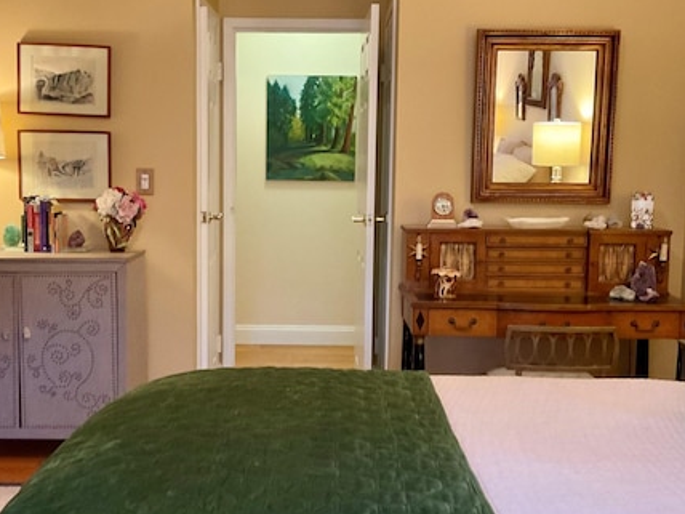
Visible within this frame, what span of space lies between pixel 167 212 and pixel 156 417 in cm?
210

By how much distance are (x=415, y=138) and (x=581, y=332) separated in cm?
128

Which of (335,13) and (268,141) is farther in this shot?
(268,141)

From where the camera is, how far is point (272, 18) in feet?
13.8

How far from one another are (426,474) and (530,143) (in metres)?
2.54

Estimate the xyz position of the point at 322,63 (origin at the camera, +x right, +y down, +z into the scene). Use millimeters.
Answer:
(-144, -1376, 5187)

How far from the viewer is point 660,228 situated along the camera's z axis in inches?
141

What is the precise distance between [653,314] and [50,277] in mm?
2545

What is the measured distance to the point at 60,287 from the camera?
3.11 metres

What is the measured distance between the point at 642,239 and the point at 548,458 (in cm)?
222

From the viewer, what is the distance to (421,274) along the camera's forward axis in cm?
345

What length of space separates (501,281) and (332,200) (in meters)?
2.12

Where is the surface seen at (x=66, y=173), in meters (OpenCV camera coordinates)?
(-1.31, -0.40, 3.42)

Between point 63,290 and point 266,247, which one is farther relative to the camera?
point 266,247

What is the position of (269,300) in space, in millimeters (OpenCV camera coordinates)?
(-537, 316, 5388)

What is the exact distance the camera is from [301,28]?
422 centimetres

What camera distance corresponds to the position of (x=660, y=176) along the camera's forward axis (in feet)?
11.7

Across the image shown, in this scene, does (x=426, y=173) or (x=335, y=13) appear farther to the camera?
(x=335, y=13)

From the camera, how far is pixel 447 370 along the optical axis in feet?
12.2

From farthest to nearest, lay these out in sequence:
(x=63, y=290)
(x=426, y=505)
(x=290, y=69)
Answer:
(x=290, y=69)
(x=63, y=290)
(x=426, y=505)

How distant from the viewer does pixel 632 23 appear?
3.50 metres

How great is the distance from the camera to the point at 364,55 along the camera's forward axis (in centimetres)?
400

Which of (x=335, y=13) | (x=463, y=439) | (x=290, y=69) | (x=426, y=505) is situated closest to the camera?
(x=426, y=505)
